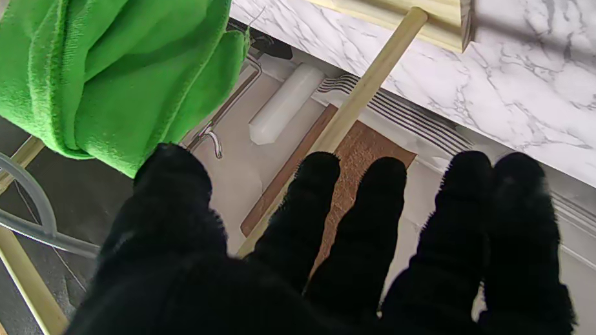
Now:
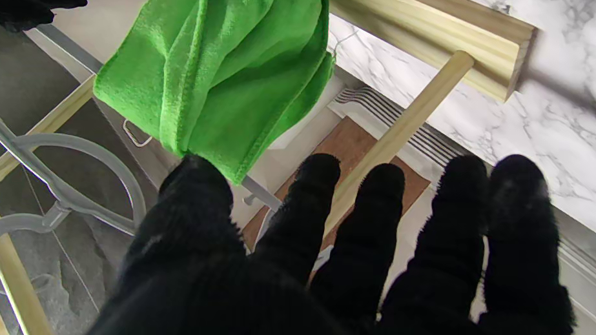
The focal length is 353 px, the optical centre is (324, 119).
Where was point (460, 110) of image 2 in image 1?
[430, 77]
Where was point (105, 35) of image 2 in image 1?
hidden
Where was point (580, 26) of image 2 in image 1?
out of view
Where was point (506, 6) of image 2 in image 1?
out of view
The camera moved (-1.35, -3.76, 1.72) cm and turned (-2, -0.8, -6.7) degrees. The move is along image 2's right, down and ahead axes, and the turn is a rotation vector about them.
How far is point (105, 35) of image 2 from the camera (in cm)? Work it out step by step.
Same point in image 1: hidden, so can't triangulate
Depth by eye ≈ 75.1 cm
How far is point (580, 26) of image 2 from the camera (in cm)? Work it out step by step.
Same point in image 1: out of view, so can't triangulate
Depth by eye ≈ 17.8 cm
